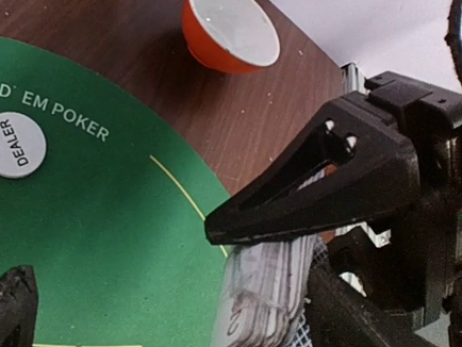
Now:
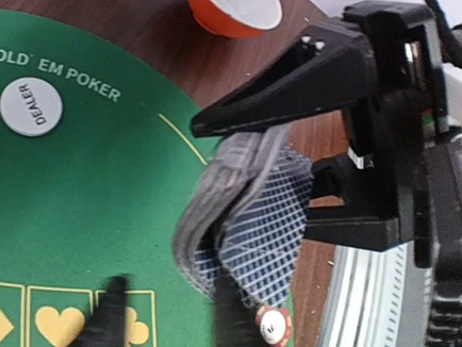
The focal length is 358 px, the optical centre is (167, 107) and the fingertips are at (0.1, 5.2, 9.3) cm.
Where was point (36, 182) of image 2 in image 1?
[17, 229]
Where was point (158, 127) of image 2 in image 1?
[148, 169]
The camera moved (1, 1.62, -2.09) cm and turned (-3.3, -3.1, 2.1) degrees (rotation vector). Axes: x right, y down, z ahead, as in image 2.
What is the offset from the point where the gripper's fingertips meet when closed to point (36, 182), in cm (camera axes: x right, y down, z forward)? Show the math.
In image 1: (17, 229)
Lens distortion: too large to triangulate
Depth by eye ≈ 23.1 cm
Right of the camera ≈ -9.0 cm
Down from the camera ≈ 5.1 cm
Offset = (right, down, depth) − fingertips = (-9.0, 5.1, 23.1) − (0.1, 5.2, 9.3) = (-9.1, -0.1, 13.8) cm
Between the fingers? no
